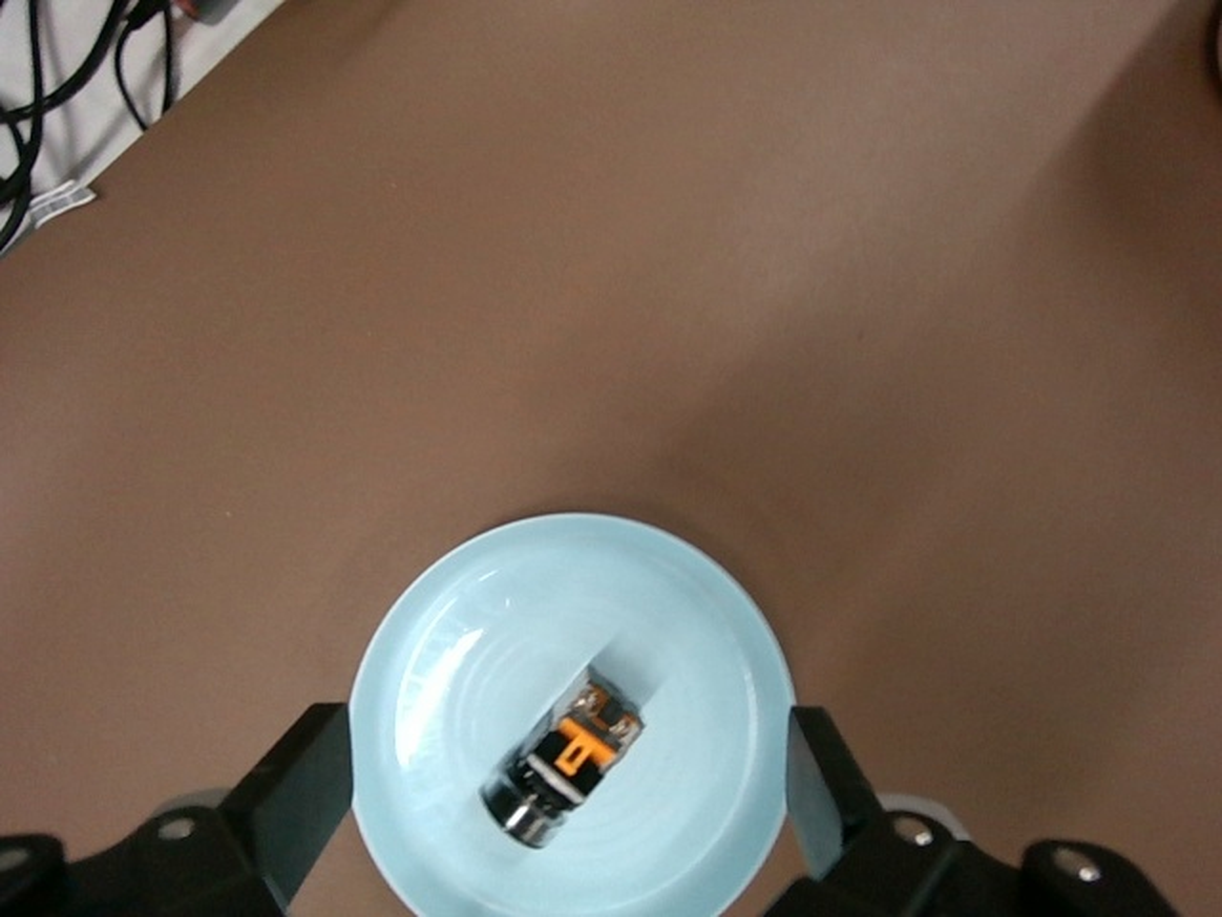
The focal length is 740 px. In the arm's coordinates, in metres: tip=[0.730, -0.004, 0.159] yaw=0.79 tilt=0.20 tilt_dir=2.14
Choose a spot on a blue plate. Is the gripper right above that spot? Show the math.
Blue plate: pixel (545, 597)
Spot straight below the gripper: (578, 651)
Offset right in the picture ≈ -0.015 m
Offset up in the picture ≈ 0.023 m
Picture right, in the arm's axes = (cos(yaw), sin(yaw)) = (cos(0.79), sin(0.79)) = (0.704, 0.710)
Picture up, in the arm's axes = (-sin(yaw), cos(yaw)) = (-0.710, 0.704)
Move = offset right × picture right + offset up × picture up = -0.015 × (0.704, 0.710) + 0.023 × (-0.710, 0.704) = (-0.027, 0.006) m
Goal = tip + move = (0.730, -0.004) + (-0.027, 0.006) = (0.703, 0.002) m
Length of the move = √((-0.027)² + 0.006²) = 0.028 m
Lined up (within 0.02 m)? 0.028 ≥ 0.02, so no
